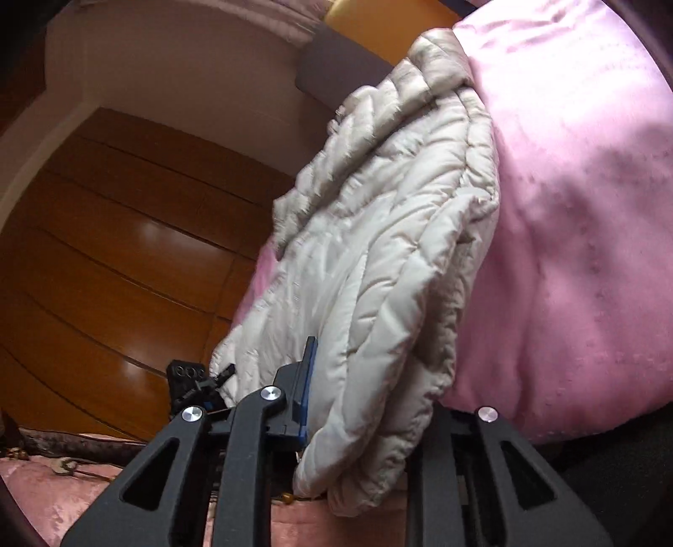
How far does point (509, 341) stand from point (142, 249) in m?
1.685

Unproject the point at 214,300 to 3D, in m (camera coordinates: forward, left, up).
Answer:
(1.388, 0.698, -0.074)

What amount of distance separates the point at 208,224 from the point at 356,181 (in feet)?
4.873

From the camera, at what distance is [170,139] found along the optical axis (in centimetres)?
147.7

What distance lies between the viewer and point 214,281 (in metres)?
1.417

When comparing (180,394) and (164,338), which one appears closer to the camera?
(180,394)

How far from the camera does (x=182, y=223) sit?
4.592 feet

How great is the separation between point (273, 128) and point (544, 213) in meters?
1.830

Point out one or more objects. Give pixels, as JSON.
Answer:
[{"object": "pink bed", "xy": [589, 211]}]

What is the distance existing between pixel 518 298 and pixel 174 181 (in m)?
1.925

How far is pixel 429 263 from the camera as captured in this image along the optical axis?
78 millimetres

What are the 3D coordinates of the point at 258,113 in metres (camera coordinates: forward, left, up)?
(1.408, 0.523, 1.151)

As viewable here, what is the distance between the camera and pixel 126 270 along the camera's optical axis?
1.151 metres

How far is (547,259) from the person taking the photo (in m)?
0.106

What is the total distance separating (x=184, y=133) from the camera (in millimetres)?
1556

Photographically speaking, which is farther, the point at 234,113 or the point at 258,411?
the point at 234,113

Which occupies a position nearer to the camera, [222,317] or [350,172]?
[350,172]

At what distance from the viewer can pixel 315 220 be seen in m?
0.376
